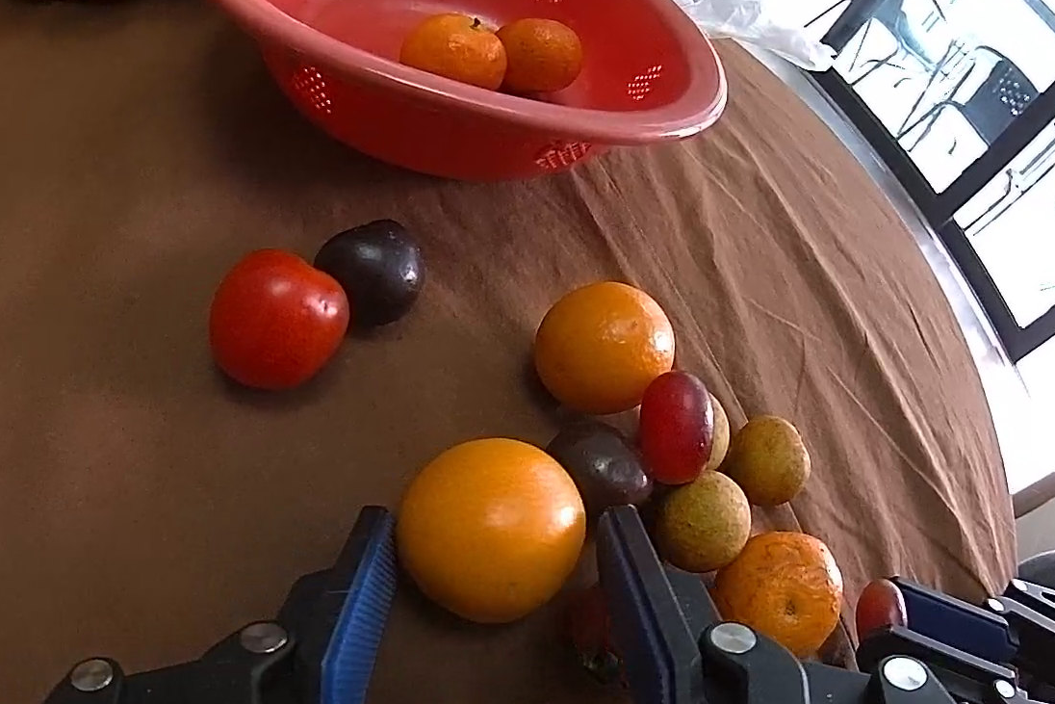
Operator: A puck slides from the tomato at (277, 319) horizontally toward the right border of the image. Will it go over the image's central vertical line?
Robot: Yes
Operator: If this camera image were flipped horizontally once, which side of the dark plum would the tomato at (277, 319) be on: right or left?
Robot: Right
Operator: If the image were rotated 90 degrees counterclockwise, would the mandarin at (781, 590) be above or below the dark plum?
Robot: Above
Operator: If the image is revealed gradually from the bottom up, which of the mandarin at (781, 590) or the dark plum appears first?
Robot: The mandarin
